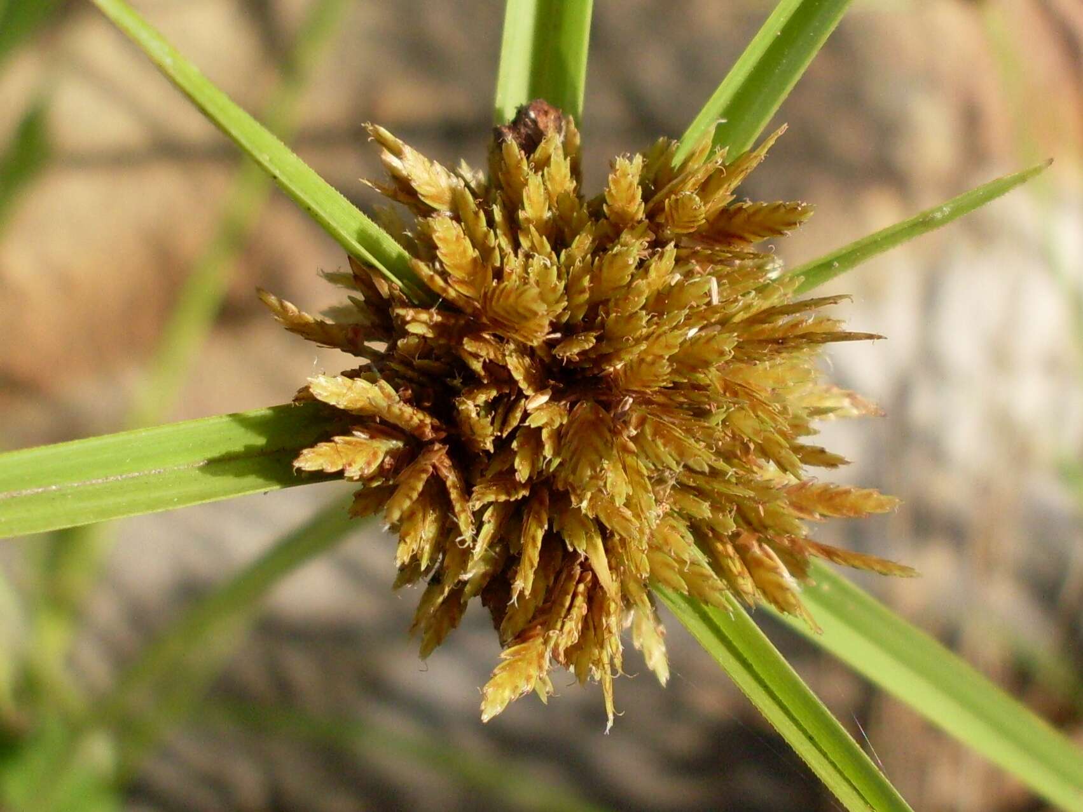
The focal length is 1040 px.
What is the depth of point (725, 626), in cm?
4.0
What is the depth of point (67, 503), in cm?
3.4
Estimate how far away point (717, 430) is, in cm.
3.8
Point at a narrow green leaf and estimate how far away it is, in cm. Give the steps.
Position in the image: (907, 230)
Endpoints: (787, 274), (1052, 161)
Apparent size = sqrt((1052 - 787)^2 + (274 - 161)^2) = 288 px
Actual size ≈ 1.1 cm
Depth = focal length * actual size / apparent size = 1040 * 1.1 / 288 = 4.0 cm
